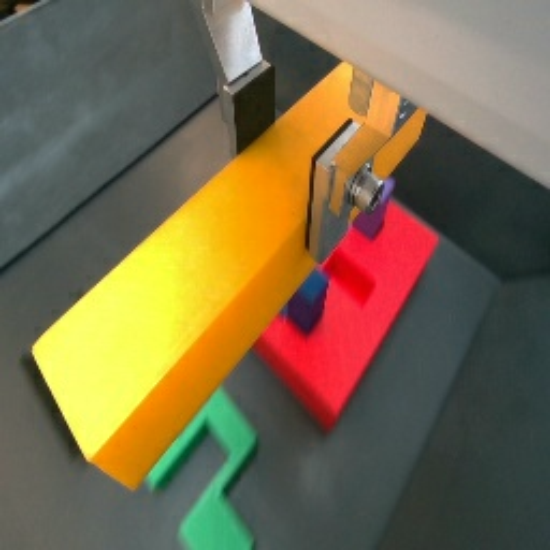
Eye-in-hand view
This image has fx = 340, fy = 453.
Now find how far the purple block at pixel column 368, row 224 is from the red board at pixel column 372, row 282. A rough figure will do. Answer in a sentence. My estimate is 6 centimeters.
